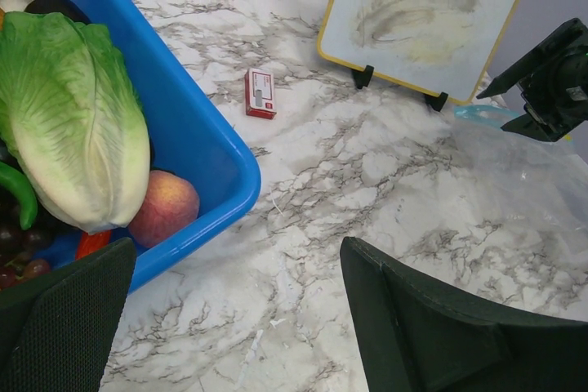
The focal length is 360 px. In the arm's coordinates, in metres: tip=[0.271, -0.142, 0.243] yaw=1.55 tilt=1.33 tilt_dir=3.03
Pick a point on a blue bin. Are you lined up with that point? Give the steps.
Blue bin: at (202, 150)
Spot straight below the gripper: (168, 313)
Error right in the picture ≈ 0.006 m
Error up in the picture ≈ 0.130 m
Picture right, in the arm's axes = (cos(yaw), sin(yaw)) = (cos(1.55), sin(1.55)) = (0.021, 1.000)
Picture up, in the arm's axes = (-sin(yaw), cos(yaw)) = (-1.000, 0.021)
Move = error right · picture right + error up · picture up = 0.006 · (0.021, 1.000) + 0.130 · (-1.000, 0.021) = (-0.130, 0.009) m
New position = tip + move = (0.271, -0.142) + (-0.130, 0.009) = (0.141, -0.133) m
Distance to move = √((-0.130)² + 0.009²) = 0.130 m
Lined up (within 0.02 m)? 0.130 ≥ 0.02, so no
